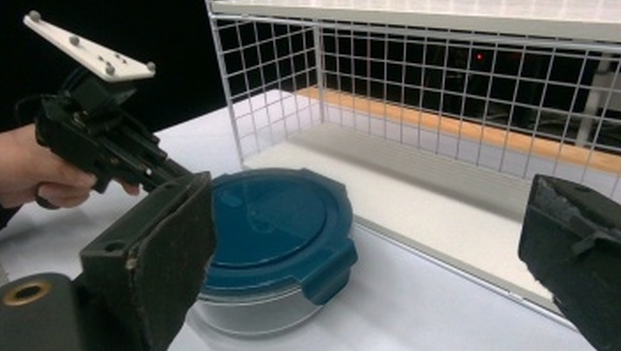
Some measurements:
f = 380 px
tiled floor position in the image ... No tiled floor visible
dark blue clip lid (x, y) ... (x=270, y=217)
